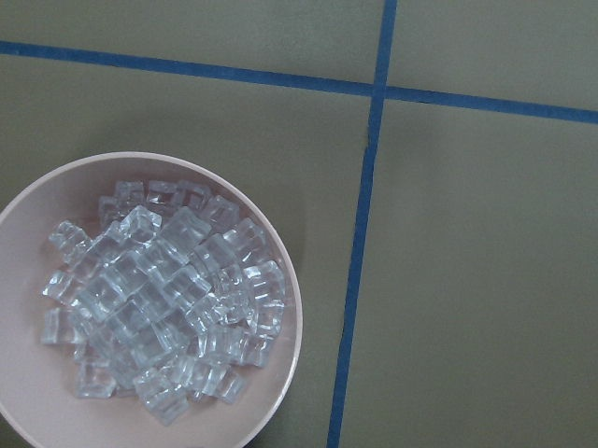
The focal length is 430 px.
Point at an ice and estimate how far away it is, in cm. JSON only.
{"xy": [59, 331], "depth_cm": 31.1}
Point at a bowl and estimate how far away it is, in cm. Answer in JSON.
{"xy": [40, 405], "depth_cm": 28.7}
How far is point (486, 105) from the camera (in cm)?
34.7
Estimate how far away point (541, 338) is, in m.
0.359
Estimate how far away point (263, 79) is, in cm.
34.5
